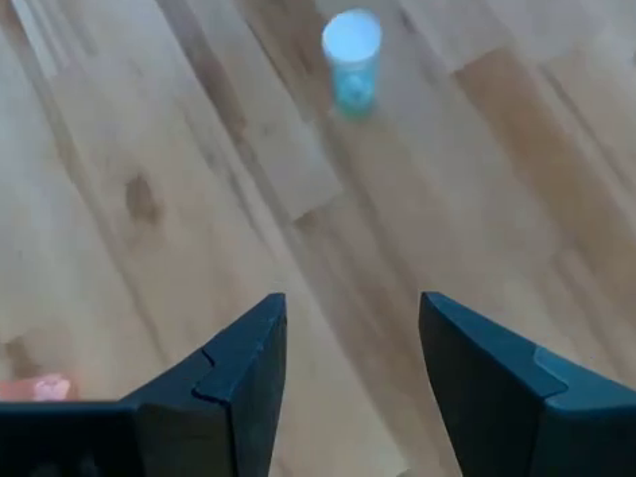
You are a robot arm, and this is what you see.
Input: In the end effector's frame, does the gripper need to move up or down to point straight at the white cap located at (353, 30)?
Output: Up
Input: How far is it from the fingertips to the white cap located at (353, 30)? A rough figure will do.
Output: About 147mm
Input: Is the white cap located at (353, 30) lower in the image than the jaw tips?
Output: No
